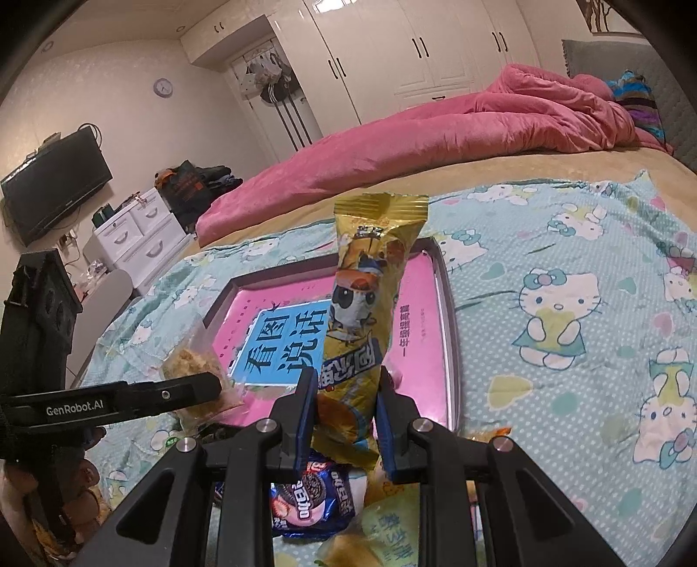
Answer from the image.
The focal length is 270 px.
**Question:** Locate a tall yellow snack packet with one point.
**Answer:** (370, 288)

**Question:** which of the cartoon-cat bedspread at (557, 314) and the surface at (252, 105) does the camera see from farther away
**Answer:** surface at (252, 105)

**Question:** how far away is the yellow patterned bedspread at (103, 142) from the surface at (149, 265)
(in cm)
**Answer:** No yellow patterned bedspread in view

**Question:** The surface at (170, 309) closer than 77 cm to the lens?
**Answer:** Yep

